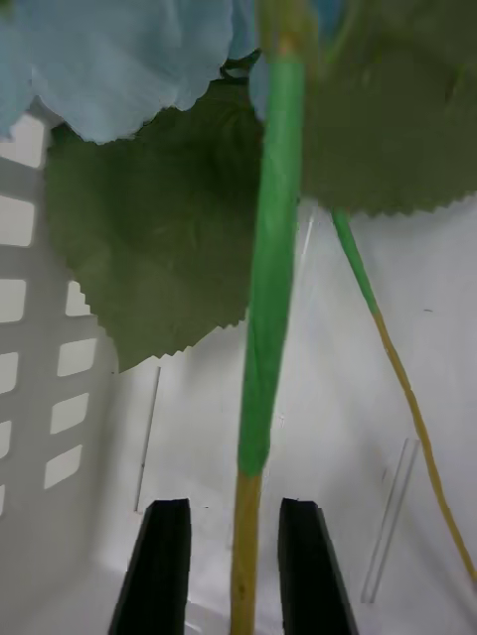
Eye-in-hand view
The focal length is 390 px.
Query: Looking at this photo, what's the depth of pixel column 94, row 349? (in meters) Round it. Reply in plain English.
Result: About 0.17 metres.
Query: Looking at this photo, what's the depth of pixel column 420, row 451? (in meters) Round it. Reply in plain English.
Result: About 0.15 metres.
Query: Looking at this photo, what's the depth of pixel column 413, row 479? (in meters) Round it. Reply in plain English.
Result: About 0.15 metres.
